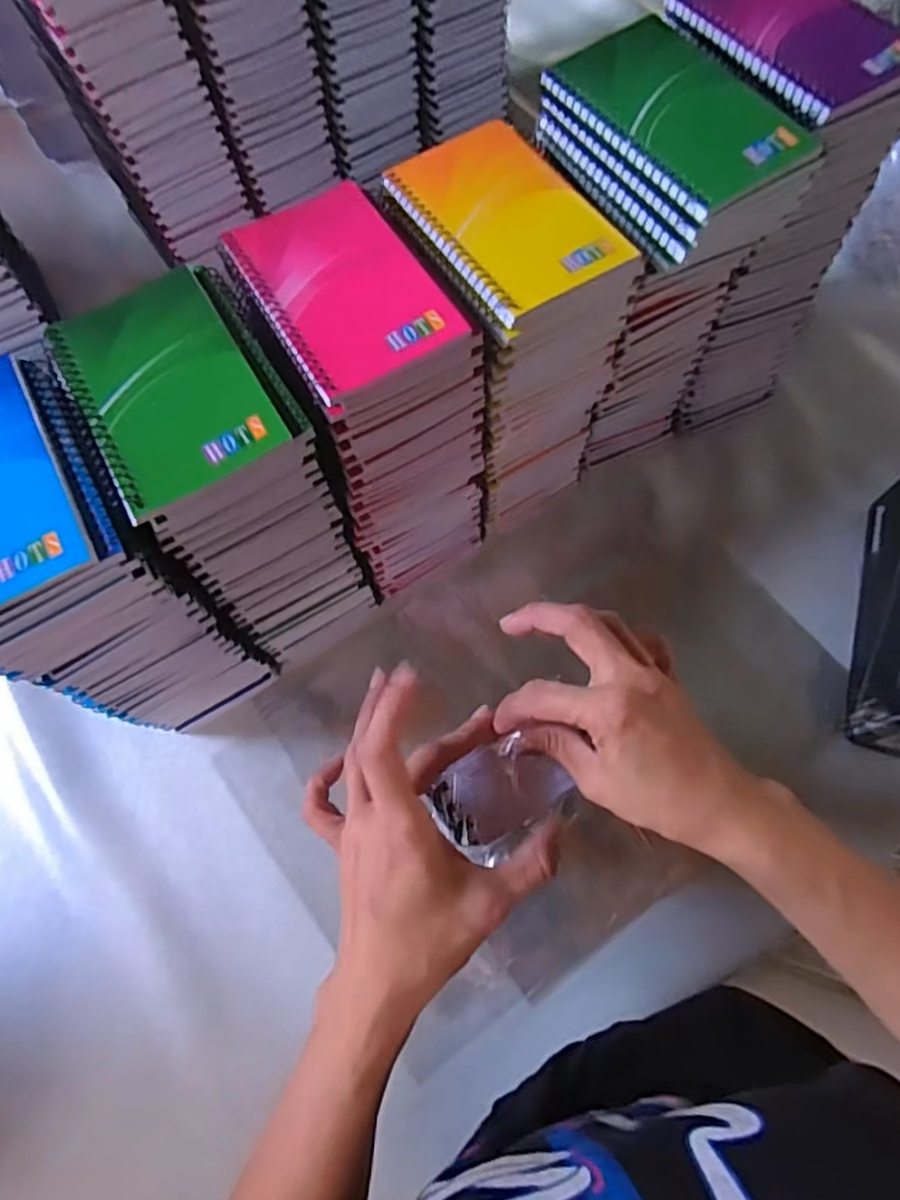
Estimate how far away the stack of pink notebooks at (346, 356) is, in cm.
43.8
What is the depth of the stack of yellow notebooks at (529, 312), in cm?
45.5
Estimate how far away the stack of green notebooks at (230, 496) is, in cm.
42.7
